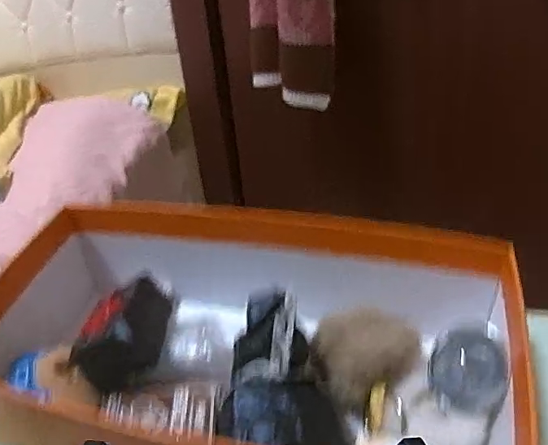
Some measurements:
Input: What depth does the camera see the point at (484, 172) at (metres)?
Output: 0.758 m
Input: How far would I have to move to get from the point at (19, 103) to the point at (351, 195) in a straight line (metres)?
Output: 0.612 m
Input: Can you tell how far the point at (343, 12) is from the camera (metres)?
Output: 0.683 m
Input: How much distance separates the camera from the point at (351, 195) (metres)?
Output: 0.857 m
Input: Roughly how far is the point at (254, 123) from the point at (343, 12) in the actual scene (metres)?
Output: 0.245 m
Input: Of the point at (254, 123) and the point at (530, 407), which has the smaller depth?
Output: the point at (530, 407)
